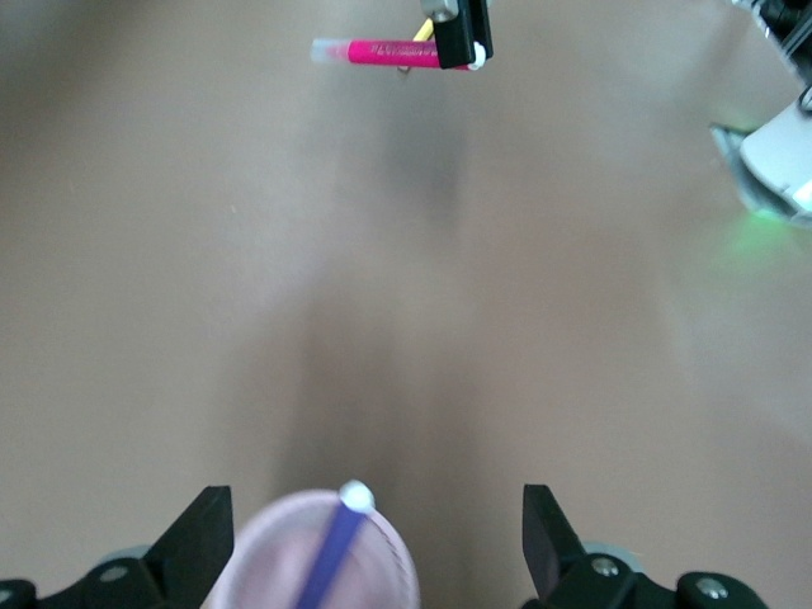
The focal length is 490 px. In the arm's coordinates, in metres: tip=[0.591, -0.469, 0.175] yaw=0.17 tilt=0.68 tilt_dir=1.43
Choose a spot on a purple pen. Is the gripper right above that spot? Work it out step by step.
Purple pen: pixel (335, 557)
Spot straight below the gripper: (342, 537)
Error right in the image ~ -0.003 m
Error up in the image ~ -0.009 m
Image right, in the arm's axes = (cos(yaw), sin(yaw)) = (cos(0.17), sin(0.17)) = (0.986, 0.169)
Image up, in the arm's axes = (-sin(yaw), cos(yaw)) = (-0.169, 0.986)
Move = error right * image right + error up * image up = -0.003 * (0.986, 0.169) + (-0.009) * (-0.169, 0.986) = (-0.001, -0.009) m
Goal = tip + move = (0.591, -0.469) + (-0.001, -0.009) = (0.590, -0.478) m
Distance to move = sqrt((-0.001)**2 + (-0.009)**2) = 0.009 m
Lined up (within 0.02 m)? 0.009 < 0.02, so yes
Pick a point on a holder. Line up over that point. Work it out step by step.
Holder: pixel (382, 571)
Spot straight below the gripper: (342, 537)
Error right in the image ~ 0.023 m
Error up in the image ~ -0.015 m
Image right, in the arm's axes = (cos(yaw), sin(yaw)) = (cos(0.17), sin(0.17)) = (0.986, 0.169)
Image up, in the arm's axes = (-sin(yaw), cos(yaw)) = (-0.169, 0.986)
Move = error right * image right + error up * image up = 0.023 * (0.986, 0.169) + (-0.015) * (-0.169, 0.986) = (0.025, -0.011) m
Goal = tip + move = (0.591, -0.469) + (0.025, -0.011) = (0.616, -0.480) m
Distance to move = sqrt(0.025**2 + (-0.011)**2) = 0.027 m
Lined up before the move (within 0.02 m)? 0.027 >= 0.02, so no
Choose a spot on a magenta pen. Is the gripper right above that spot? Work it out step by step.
Magenta pen: pixel (387, 53)
Spot straight below the gripper: (342, 537)
Error right in the image ~ 0.011 m
Error up in the image ~ 0.352 m
Image right, in the arm's axes = (cos(yaw), sin(yaw)) = (cos(0.17), sin(0.17)) = (0.986, 0.169)
Image up, in the arm's axes = (-sin(yaw), cos(yaw)) = (-0.169, 0.986)
Move = error right * image right + error up * image up = 0.011 * (0.986, 0.169) + 0.352 * (-0.169, 0.986) = (-0.049, 0.349) m
Goal = tip + move = (0.591, -0.469) + (-0.049, 0.349) = (0.542, -0.120) m
Distance to move = sqrt((-0.049)**2 + 0.349**2) = 0.352 m
Lined up (within 0.02 m)? 0.352 >= 0.02, so no
